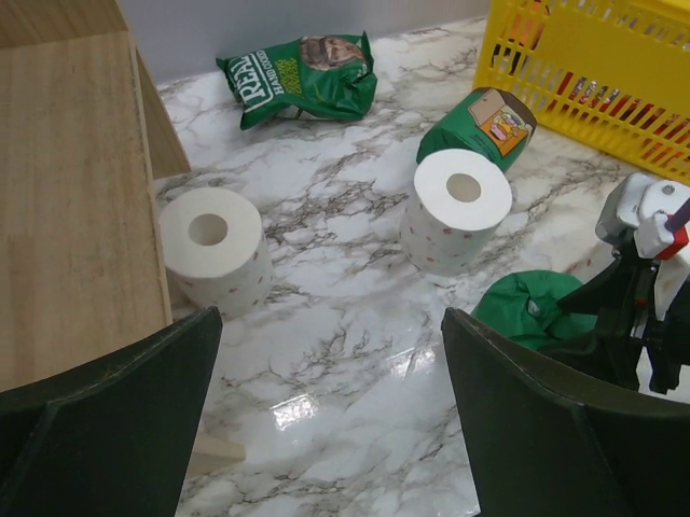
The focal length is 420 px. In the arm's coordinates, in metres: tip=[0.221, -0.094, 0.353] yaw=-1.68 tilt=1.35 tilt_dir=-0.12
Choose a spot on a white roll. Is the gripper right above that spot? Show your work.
White roll: at (460, 198)
Spot straight below the gripper: (329, 427)
Error right in the picture: about 0.140 m
Error up in the picture: about 0.226 m
Picture right, in the arm's axes = (cos(yaw), sin(yaw)) = (cos(-1.68), sin(-1.68)) = (-0.109, -0.994)
Picture up, in the arm's axes = (-sin(yaw), cos(yaw)) = (0.994, -0.109)
Move = error right * picture right + error up * picture up = 0.140 * (-0.109, -0.994) + 0.226 * (0.994, -0.109) = (0.209, -0.164) m
New position = tip + move = (0.221, -0.094) + (0.209, -0.164) = (0.430, -0.258) m
Length of the move = sqrt(0.209^2 + (-0.164)^2) = 0.266 m
Lined up (within 0.02 m)? 0.266 >= 0.02, so no
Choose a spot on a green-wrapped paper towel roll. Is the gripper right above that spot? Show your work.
Green-wrapped paper towel roll: at (492, 124)
Spot straight below the gripper: (329, 427)
Error right in the picture: about 0.192 m
Error up in the picture: about 0.333 m
Picture right, in the arm's axes = (cos(yaw), sin(yaw)) = (cos(-1.68), sin(-1.68)) = (-0.109, -0.994)
Picture up, in the arm's axes = (-sin(yaw), cos(yaw)) = (0.994, -0.109)
Move = error right * picture right + error up * picture up = 0.192 * (-0.109, -0.994) + 0.333 * (0.994, -0.109) = (0.310, -0.227) m
New position = tip + move = (0.221, -0.094) + (0.310, -0.227) = (0.531, -0.321) m
Length of the move = sqrt(0.310^2 + (-0.227)^2) = 0.384 m
Lined up (within 0.02 m)? 0.384 >= 0.02, so no
